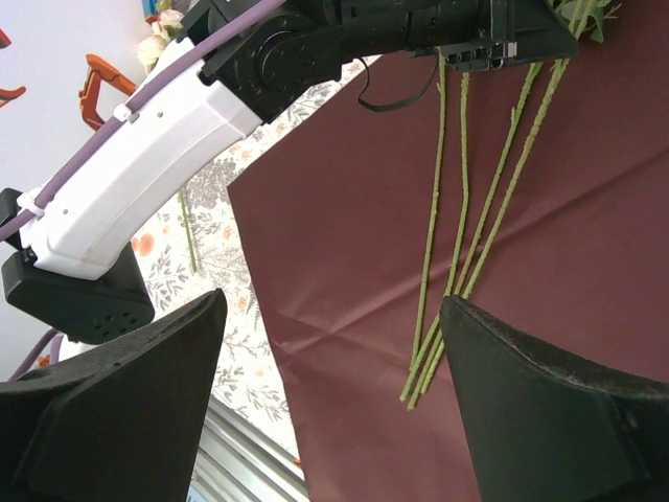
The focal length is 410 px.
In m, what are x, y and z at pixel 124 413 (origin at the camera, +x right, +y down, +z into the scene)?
(-0.041, 0.032, 0.080)

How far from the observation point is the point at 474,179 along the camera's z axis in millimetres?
414

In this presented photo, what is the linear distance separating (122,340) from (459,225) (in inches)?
14.22

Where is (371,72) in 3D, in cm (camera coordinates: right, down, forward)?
(4.3, -21.8, 50.6)

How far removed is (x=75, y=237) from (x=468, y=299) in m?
0.331

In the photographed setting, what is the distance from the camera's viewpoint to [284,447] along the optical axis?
18.92 inches

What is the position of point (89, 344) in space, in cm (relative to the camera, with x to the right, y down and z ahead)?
(-20.4, 7.9, 33.7)

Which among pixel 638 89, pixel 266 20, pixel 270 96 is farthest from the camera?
pixel 638 89

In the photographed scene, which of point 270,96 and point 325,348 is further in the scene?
point 325,348

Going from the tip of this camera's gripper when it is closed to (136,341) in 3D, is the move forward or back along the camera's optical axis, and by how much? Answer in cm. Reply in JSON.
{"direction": "back", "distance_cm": 5.3}

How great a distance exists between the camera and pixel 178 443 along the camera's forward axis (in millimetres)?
106

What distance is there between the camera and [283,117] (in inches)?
22.56

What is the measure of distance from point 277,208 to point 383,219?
0.159 metres

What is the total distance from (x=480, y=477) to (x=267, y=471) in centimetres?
44.7

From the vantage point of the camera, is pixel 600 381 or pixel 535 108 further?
pixel 535 108

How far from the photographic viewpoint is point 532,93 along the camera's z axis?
0.398 m

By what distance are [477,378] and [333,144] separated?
0.441 meters

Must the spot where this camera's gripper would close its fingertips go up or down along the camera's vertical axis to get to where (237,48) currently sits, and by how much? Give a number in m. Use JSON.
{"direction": "up", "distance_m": 0.132}

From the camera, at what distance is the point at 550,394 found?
0.241 feet

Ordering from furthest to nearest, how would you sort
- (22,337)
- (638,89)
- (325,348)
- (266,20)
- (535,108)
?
(22,337), (325,348), (535,108), (638,89), (266,20)

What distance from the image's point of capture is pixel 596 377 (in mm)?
74

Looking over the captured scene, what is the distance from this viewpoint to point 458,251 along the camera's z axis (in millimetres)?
408

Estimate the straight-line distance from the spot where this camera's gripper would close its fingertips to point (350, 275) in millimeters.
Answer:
323

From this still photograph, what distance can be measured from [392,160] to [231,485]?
0.447m

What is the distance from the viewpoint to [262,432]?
50.2 cm

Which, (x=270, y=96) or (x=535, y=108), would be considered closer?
(x=270, y=96)

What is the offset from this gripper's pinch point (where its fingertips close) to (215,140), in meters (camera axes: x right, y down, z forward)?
(-0.077, -0.090, 0.119)
